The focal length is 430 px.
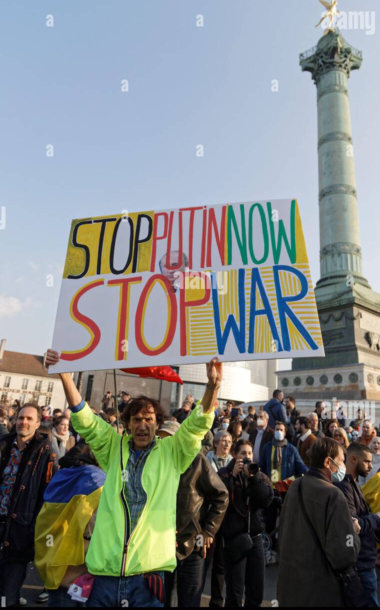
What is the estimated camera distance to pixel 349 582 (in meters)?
2.65

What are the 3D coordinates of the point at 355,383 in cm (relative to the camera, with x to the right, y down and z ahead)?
(960, 453, 2490)

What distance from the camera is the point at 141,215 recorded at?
14.7ft

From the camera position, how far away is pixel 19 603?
4.56 m

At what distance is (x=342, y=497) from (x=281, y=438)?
4359 mm

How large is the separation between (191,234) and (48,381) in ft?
206

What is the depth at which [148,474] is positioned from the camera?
2.77 meters

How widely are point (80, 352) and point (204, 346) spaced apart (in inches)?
42.8

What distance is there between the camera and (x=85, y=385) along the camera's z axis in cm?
3790

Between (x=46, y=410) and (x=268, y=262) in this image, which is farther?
(x=46, y=410)

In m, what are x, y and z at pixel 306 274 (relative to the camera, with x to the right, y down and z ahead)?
(1.05, -0.28, 3.88)

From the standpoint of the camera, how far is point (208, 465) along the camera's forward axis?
3.98 m

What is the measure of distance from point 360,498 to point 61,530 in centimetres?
259

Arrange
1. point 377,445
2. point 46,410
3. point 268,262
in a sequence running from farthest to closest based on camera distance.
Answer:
point 46,410 → point 377,445 → point 268,262

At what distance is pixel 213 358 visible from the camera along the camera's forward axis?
3.27 m

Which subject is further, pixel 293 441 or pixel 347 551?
pixel 293 441

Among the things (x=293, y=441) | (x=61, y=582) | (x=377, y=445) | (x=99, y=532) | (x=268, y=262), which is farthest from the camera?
(x=293, y=441)

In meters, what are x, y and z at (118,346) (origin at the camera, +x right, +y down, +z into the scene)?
(-0.63, 0.36, 3.86)

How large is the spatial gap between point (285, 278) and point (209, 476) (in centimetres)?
192

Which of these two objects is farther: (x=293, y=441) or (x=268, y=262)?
(x=293, y=441)

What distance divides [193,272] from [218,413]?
10.3 metres

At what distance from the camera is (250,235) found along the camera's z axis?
4.20m

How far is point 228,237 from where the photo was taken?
420cm
